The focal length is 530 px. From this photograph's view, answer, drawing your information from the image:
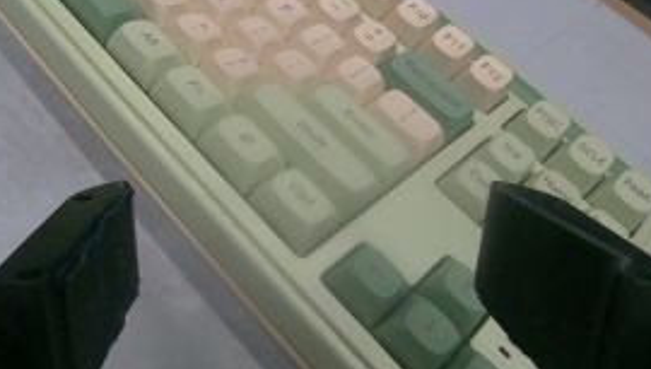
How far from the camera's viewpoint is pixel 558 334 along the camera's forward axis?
82mm

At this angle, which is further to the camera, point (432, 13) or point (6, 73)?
point (432, 13)

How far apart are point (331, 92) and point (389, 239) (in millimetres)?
53

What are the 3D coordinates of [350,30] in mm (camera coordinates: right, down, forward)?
(9, -58, 203)

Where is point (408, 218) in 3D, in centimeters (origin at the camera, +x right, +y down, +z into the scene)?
(2.5, 1.0, 16.4)

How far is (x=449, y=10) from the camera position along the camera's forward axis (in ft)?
1.030

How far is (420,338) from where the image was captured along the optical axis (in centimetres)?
13.3

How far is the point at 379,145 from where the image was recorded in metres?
0.169

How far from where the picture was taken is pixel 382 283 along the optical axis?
0.139 m

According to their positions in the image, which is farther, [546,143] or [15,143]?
[546,143]

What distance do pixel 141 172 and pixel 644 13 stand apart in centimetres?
165.9

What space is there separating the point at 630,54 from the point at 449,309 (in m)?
0.301

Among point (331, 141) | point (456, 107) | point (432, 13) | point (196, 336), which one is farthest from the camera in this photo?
point (432, 13)

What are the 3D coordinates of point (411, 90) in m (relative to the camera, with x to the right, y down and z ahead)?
(0.030, -0.033, 0.191)

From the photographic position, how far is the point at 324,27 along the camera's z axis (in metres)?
0.195

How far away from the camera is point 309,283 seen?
138mm

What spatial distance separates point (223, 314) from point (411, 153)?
3.18 inches

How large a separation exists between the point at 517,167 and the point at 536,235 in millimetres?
101

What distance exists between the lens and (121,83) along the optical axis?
156 mm

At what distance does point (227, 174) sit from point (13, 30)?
9.9cm

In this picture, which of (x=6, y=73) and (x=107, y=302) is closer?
(x=107, y=302)

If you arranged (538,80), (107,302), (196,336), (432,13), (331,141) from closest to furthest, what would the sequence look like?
(107,302)
(196,336)
(331,141)
(432,13)
(538,80)

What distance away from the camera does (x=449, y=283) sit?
0.482ft
